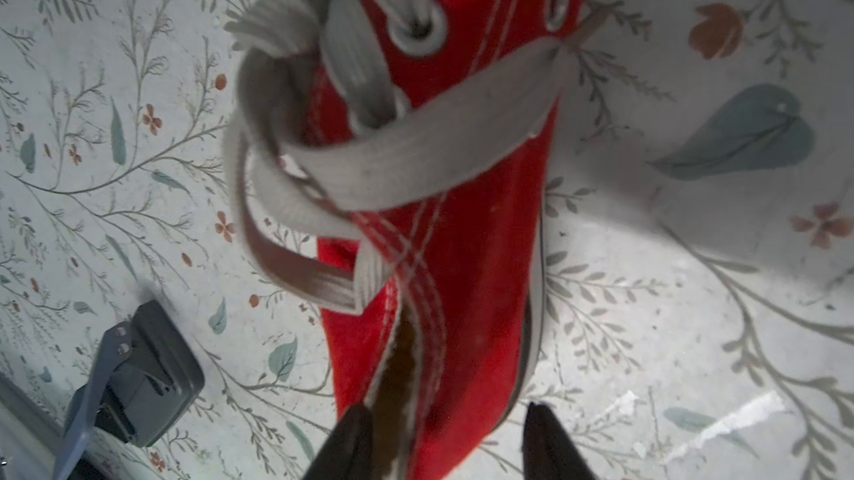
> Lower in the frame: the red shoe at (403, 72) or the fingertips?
the fingertips
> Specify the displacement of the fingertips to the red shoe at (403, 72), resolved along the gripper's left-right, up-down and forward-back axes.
0.3 inches to the left; 2.8 inches up; 0.3 inches forward
